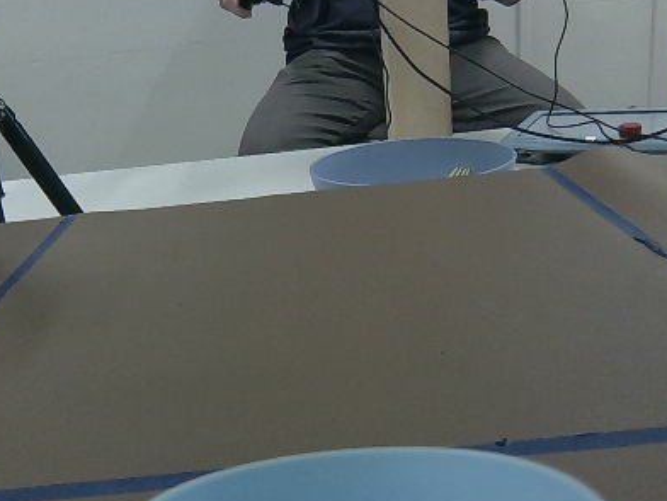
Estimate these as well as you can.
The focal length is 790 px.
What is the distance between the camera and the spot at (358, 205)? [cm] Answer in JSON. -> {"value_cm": 62.0}
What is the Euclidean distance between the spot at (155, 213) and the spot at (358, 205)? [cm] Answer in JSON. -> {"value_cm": 16.7}
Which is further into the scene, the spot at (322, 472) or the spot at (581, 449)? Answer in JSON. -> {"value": "spot at (581, 449)"}
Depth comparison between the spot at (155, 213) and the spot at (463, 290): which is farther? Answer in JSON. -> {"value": "spot at (155, 213)"}
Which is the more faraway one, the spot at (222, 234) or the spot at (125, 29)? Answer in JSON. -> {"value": "spot at (125, 29)"}
